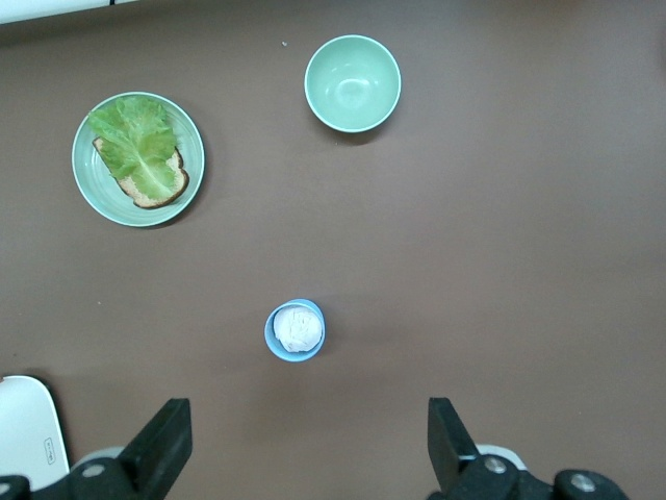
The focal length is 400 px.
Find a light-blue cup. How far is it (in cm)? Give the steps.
Position in the image: (274, 344)
Edges: (267, 345), (323, 317)
Size in the image = sqrt((323 - 267)**2 + (345 - 317)**2) = 63 px
Actual size ~ 8.3 cm
Depth = focal length * actual size / size in the image = 400 * 8.3 / 63 = 52.7 cm
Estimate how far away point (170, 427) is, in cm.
13.2
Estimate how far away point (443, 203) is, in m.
0.61
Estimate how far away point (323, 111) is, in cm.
58.6
